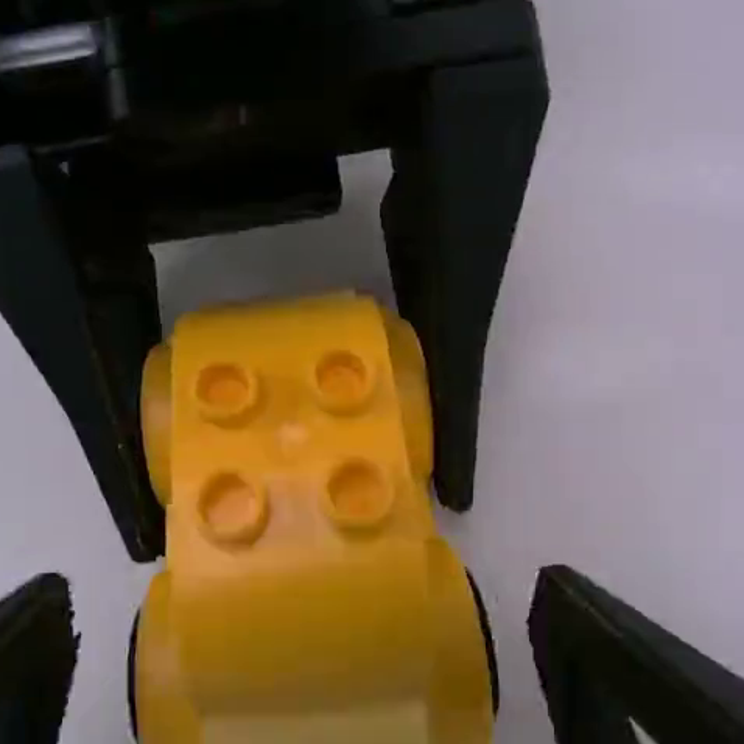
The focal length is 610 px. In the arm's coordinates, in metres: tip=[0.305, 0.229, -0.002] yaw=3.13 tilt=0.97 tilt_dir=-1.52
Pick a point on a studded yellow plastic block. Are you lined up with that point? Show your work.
Studded yellow plastic block: pixel (310, 615)
Going straight down, the gripper lands at: (305, 604)
Error right in the image ≈ 0.001 m
Error up in the image ≈ -0.003 m
Image right, in the arm's axes = (cos(yaw), sin(yaw)) = (cos(3.13), sin(3.13)) = (-1.000, 0.012)
Image up, in the arm's axes = (-sin(yaw), cos(yaw)) = (-0.012, -1.000)
Move = error right × image right + error up × image up = 0.001 × (-1.000, 0.012) + (-0.003) × (-0.012, -1.000) = (-0.001, 0.003) m
Target = tip + move = (0.305, 0.229) + (-0.001, 0.003) = (0.304, 0.232) m
Distance to move = √((-0.001)² + 0.003²) = 0.003 m
Lined up (within 0.02 m)? 0.003 < 0.02, so yes
